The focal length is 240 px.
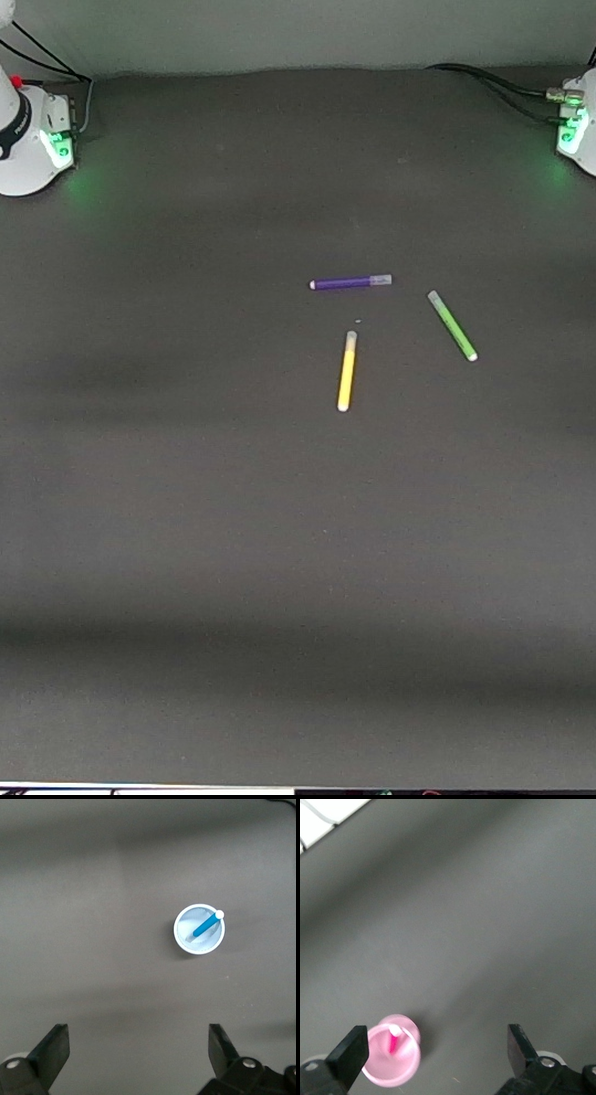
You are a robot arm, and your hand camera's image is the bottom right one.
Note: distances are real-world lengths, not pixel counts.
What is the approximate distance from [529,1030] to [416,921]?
31.4 centimetres

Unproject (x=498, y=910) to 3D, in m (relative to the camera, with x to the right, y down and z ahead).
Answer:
(0.105, -0.077, 0.499)

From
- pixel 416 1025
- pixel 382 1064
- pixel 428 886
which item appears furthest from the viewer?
pixel 428 886

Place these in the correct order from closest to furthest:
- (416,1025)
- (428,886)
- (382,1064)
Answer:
(382,1064)
(416,1025)
(428,886)

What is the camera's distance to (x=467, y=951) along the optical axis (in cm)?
48.5

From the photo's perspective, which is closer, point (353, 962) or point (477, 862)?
point (353, 962)

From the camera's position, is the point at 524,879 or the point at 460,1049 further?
the point at 524,879

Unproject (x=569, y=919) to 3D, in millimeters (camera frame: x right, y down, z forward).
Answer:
(264, -58, 509)

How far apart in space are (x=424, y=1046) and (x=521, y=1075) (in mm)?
397

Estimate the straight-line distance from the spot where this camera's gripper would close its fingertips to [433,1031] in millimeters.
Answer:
315

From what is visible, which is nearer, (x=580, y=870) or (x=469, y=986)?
(x=469, y=986)

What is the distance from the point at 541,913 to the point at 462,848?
0.218 meters

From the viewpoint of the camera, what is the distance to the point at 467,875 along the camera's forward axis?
50.3cm

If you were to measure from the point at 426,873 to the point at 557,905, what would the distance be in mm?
288

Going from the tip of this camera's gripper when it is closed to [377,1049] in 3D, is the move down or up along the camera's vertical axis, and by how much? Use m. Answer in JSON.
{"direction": "down", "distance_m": 0.112}

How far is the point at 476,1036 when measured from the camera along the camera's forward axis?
46.7cm

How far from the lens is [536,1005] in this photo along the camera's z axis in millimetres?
483

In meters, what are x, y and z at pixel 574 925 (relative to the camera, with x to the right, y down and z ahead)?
(0.273, -0.047, 0.509)

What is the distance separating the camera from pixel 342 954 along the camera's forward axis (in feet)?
1.528

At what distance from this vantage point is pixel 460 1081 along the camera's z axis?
1.493ft

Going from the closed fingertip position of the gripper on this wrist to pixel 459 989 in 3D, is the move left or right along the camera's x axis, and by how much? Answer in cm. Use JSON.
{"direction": "right", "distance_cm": 2.9}

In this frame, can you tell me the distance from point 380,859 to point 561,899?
1.291 feet

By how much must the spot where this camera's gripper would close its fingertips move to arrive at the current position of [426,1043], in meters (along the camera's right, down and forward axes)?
(-0.034, 0.122, 0.295)

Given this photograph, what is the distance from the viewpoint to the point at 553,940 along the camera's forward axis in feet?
1.645

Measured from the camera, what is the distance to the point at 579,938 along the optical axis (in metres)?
0.506

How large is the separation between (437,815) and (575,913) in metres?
0.364

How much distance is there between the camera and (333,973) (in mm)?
461
